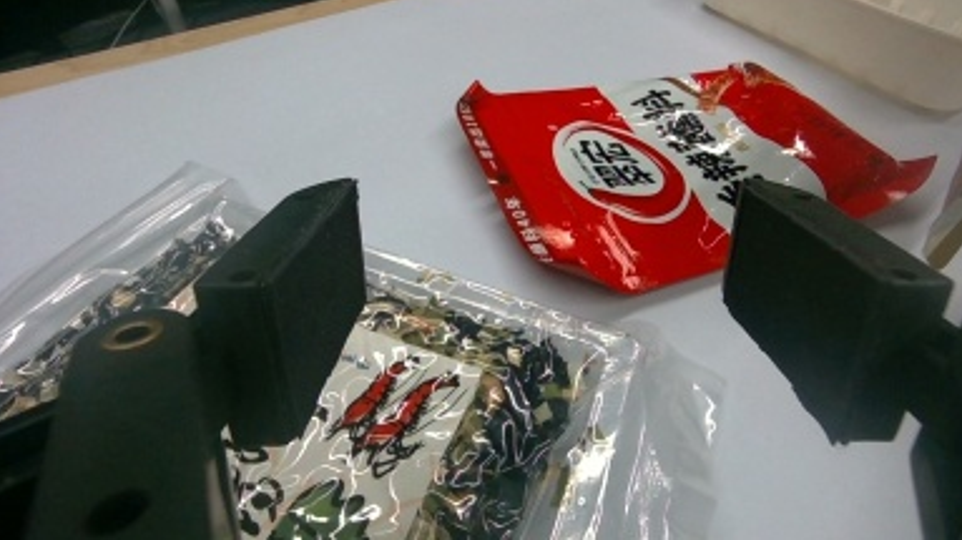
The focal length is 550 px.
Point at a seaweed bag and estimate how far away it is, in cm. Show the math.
Position in the image: (616, 164)
Edge pixels: (497, 192), (932, 160)
Span in pixels = √((932 - 497)² + (192 - 160)²) = 436 px
Actual span ≈ 22.6 cm
Distance from the camera = focal length · actual span / span in pixels = 550 · 22.6 / 436 = 28.5 cm
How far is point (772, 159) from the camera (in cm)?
28.6
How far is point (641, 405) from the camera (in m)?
0.20
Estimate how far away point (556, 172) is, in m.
0.28
